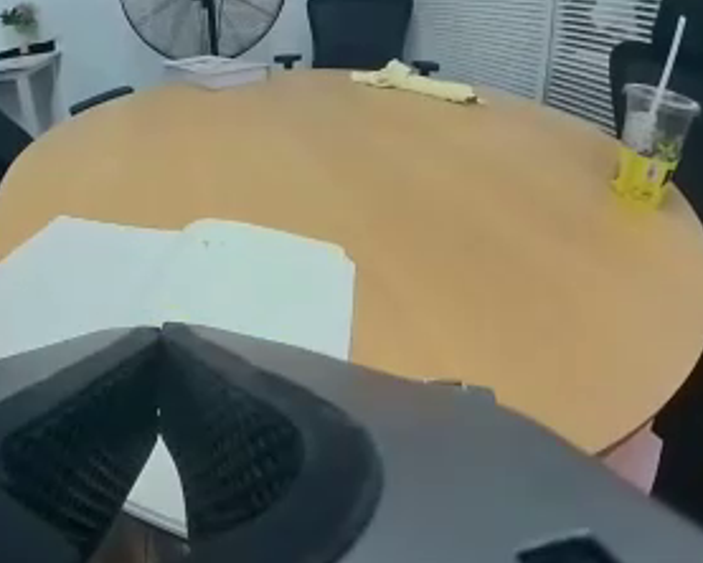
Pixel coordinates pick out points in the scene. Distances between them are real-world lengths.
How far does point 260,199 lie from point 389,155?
209 mm

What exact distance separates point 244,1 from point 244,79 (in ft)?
2.990

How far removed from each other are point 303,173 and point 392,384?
390 millimetres

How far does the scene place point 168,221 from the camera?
1.115 ft

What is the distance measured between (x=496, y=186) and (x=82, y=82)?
7.239 ft

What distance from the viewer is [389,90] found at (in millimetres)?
801

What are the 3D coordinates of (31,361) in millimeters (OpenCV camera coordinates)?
(-67, 24, 70)

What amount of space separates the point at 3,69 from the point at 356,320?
189.7cm

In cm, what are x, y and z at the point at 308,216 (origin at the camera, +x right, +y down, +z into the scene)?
(-4.0, -6.1, 38.2)

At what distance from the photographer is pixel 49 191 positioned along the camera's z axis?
1.109 ft

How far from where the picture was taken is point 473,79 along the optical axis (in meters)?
1.535

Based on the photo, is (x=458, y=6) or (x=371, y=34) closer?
(x=458, y=6)

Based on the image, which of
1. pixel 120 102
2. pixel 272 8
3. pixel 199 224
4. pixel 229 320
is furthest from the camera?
pixel 272 8

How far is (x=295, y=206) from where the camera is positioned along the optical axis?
39.4 cm

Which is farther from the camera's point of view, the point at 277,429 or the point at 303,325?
the point at 303,325

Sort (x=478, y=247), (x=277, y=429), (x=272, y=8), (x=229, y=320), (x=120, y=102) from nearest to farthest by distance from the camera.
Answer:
(x=277, y=429) < (x=229, y=320) < (x=478, y=247) < (x=120, y=102) < (x=272, y=8)

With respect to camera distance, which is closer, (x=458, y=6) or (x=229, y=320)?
(x=229, y=320)

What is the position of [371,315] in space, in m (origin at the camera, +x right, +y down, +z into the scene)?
(0.014, 0.024, 0.296)

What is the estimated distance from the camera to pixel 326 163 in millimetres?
480

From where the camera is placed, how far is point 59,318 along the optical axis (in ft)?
0.737

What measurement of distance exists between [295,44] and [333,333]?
2099 mm

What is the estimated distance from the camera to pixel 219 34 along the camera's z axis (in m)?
1.420

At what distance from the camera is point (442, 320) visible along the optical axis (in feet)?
0.992
